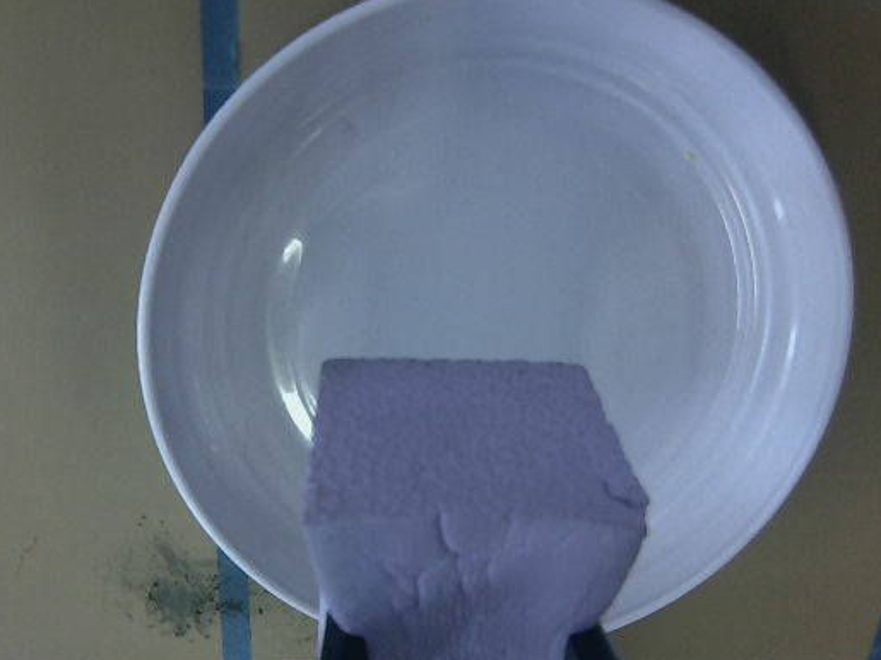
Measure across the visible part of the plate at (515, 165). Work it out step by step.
True span ≈ 19.5 cm
Opposite edges: (142, 279), (851, 311)
Span in the image = √((851 - 142)² + (311 - 279)²) = 710 px
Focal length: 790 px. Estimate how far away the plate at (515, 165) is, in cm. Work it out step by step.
Depth = focal length × true span / span in the image = 790 × 19.5 / 710 = 21.7 cm
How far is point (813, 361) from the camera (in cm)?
23.2
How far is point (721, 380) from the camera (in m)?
0.247
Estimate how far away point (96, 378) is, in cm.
24.5
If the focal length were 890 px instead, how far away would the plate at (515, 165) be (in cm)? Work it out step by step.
Depth = focal length × true span / span in the image = 890 × 19.5 / 710 = 24.4 cm
